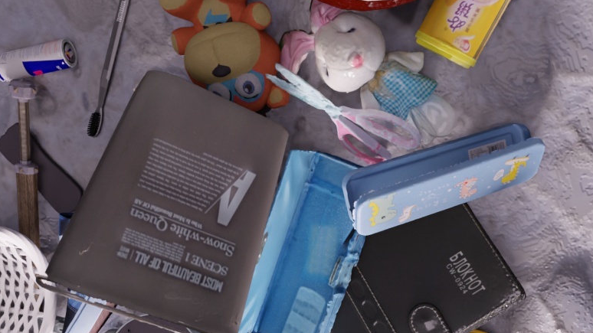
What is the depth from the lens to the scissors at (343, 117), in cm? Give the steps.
Edges: (265, 75), (419, 143)
True size across the line of sight ≈ 17.0 cm
Size in pixels = √((419 - 265)² + (143 - 75)²) = 168 px
Focal length ≈ 700 px
Depth = focal length · true size / size in pixels = 700 · 17.0 / 168 = 70.8 cm
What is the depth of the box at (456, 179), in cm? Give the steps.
Edges: (346, 207), (543, 142)
True size across the line of sight ≈ 21.0 cm
Size in pixels = √((543 - 346)² + (207 - 142)²) = 207 px
Depth = focal length · true size / size in pixels = 700 · 21.0 / 207 = 71.0 cm
